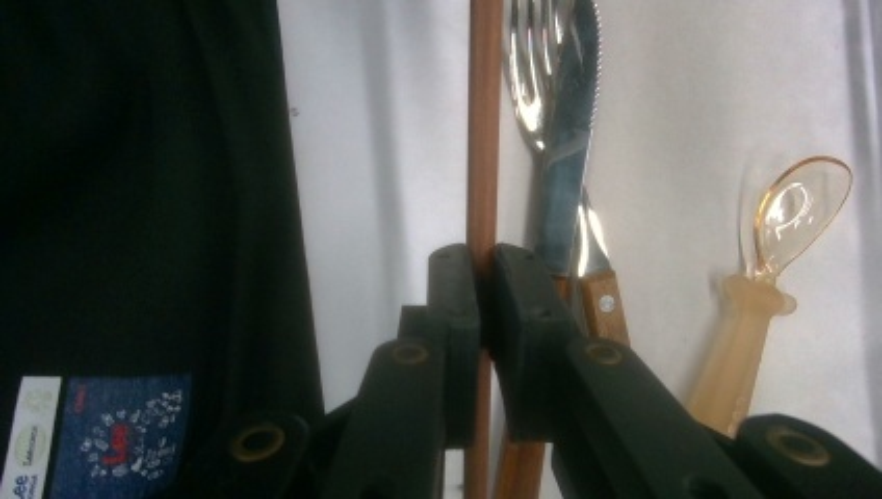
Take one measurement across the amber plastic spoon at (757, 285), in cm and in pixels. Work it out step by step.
Physical span ≈ 2.6 cm
Endpoints: (732, 274), (796, 304)
Span in pixels = sqrt((796 - 732)^2 + (304 - 274)^2) = 71 px
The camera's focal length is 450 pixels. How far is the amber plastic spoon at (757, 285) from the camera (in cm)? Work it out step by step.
Depth = focal length * physical span / span in pixels = 450 * 2.6 / 71 = 16.5 cm
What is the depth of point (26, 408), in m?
0.167
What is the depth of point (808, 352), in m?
0.181
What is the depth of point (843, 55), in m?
0.180
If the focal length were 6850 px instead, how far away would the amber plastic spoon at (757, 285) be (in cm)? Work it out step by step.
Depth = focal length * physical span / span in pixels = 6850 * 2.6 / 71 = 250.8 cm
